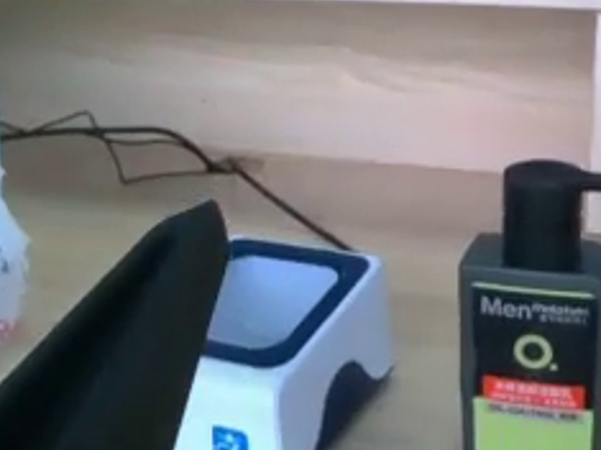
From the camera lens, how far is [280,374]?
1.153 ft

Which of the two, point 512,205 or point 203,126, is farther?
point 203,126

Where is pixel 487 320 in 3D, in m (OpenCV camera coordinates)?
(0.075, 0.039, 0.332)

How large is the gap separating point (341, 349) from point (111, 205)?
1.243 feet

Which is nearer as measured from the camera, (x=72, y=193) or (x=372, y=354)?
(x=372, y=354)

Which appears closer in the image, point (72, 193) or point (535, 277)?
point (535, 277)

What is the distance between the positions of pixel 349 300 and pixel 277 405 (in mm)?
68

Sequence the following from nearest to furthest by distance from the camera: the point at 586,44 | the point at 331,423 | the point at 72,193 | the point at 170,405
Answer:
the point at 170,405
the point at 331,423
the point at 586,44
the point at 72,193

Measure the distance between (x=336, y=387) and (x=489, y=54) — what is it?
1.246 ft

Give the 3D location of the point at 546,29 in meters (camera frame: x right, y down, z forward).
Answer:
(0.191, -0.154, 0.638)

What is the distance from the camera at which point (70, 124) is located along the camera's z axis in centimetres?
90.2

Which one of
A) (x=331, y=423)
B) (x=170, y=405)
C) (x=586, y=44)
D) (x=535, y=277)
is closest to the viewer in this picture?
(x=170, y=405)

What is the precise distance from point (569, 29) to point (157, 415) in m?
0.597

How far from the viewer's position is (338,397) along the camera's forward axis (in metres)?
0.390

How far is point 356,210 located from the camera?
66.2 cm

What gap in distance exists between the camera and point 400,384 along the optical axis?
435 millimetres

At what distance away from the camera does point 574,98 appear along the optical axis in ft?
2.133

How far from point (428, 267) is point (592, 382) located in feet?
0.792

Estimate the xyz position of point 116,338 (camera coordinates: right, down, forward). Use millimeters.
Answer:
(-20, 13, 101)

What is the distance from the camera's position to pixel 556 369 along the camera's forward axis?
0.327 metres

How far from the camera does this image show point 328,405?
1.257 feet

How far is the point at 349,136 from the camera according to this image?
76.6cm
